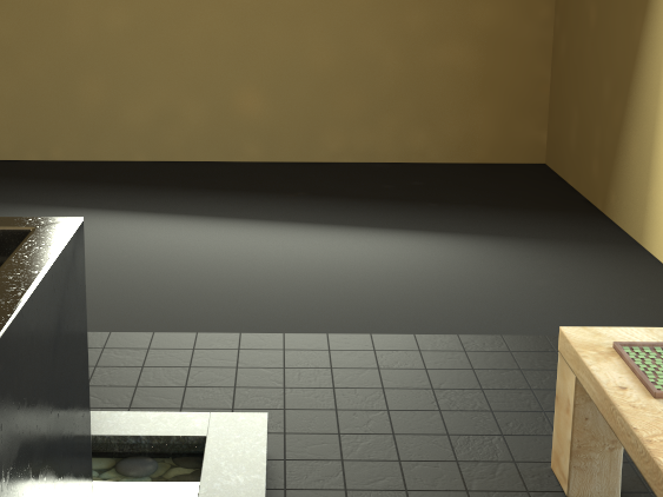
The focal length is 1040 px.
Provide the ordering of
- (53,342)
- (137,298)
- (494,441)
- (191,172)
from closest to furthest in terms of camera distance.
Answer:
1. (53,342)
2. (494,441)
3. (137,298)
4. (191,172)

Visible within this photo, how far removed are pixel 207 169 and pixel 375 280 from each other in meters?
2.28

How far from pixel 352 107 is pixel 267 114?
0.53m

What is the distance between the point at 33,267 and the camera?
2.00 meters

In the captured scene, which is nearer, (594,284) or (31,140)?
(594,284)

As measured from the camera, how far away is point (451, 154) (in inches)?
260

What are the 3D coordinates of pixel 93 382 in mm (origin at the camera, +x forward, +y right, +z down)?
(3315, -755, 423)

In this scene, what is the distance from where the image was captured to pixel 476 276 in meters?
4.44

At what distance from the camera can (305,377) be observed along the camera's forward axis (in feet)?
11.1

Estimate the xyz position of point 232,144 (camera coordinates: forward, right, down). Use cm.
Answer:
(652, -62, -66)

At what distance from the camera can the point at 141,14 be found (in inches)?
246

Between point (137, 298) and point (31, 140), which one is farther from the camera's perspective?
point (31, 140)

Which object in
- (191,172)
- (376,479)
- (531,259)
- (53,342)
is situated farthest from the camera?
(191,172)

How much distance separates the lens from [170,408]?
3.15m

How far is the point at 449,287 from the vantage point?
14.1 feet

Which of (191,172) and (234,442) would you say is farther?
(191,172)

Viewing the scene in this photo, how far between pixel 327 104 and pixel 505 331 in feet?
9.75

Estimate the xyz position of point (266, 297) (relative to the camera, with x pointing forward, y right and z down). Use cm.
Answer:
(412, -26, 19)

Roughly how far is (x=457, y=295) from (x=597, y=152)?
5.83ft

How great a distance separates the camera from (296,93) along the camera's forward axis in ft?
21.2

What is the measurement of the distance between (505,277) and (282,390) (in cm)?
147

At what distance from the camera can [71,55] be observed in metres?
6.31

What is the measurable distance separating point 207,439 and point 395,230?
2.46m
